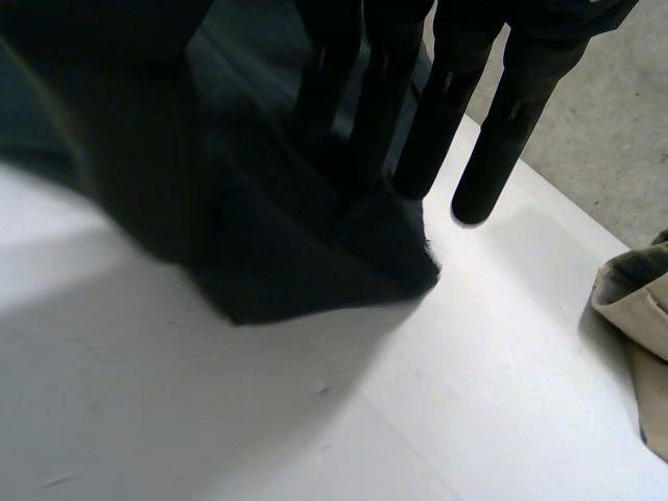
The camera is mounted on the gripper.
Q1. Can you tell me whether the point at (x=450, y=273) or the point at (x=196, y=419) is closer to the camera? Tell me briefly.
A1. The closer one is the point at (x=196, y=419).

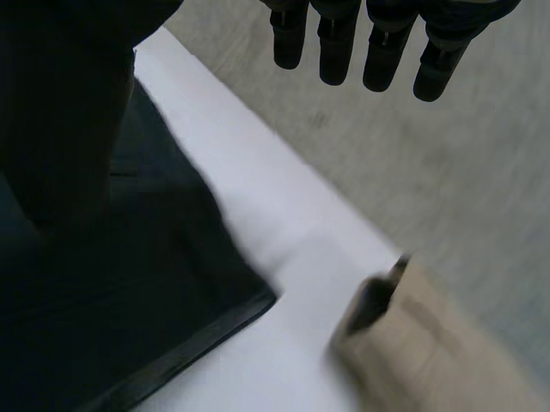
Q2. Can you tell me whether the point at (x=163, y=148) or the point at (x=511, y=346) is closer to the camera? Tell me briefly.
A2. The closer one is the point at (x=163, y=148).

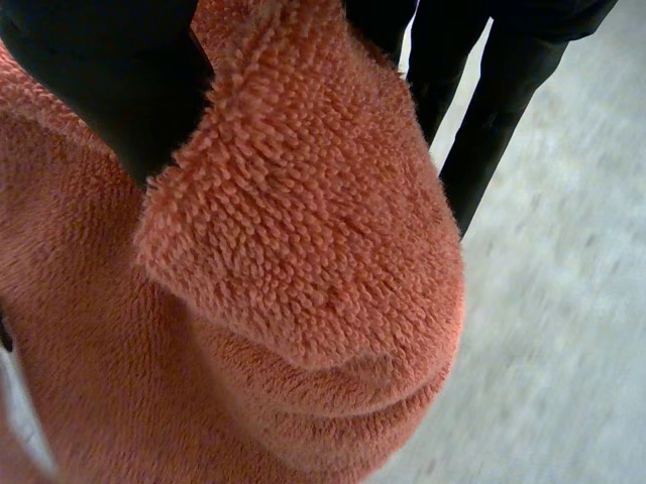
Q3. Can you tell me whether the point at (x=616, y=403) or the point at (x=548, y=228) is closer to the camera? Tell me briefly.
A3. The closer one is the point at (x=616, y=403).

